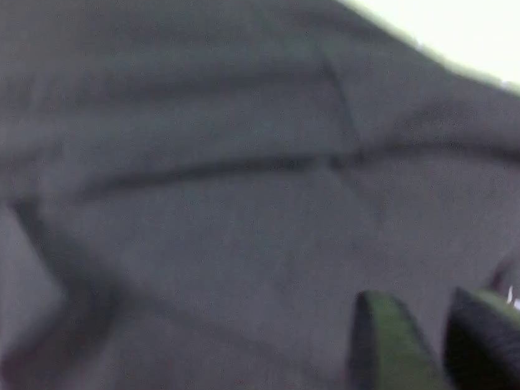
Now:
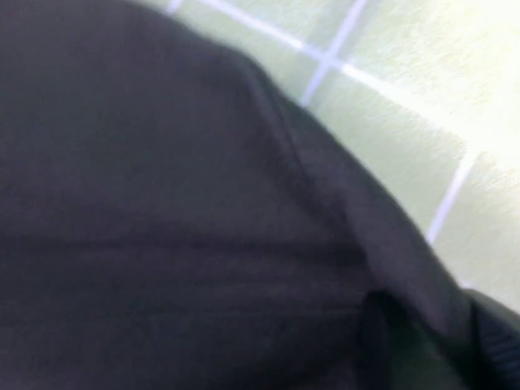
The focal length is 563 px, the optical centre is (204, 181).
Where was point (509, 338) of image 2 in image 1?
on the gripper
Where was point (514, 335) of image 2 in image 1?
on the gripper
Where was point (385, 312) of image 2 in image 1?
on the gripper
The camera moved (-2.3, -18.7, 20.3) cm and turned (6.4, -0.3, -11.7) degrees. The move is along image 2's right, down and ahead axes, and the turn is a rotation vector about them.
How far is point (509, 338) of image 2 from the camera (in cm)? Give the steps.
Same point in image 1: it moves with the camera, so can't triangulate
Depth by eye: about 9.8 cm
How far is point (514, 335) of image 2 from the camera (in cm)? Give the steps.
Same point in image 1: it moves with the camera, so can't triangulate
Depth by eye: about 9.7 cm
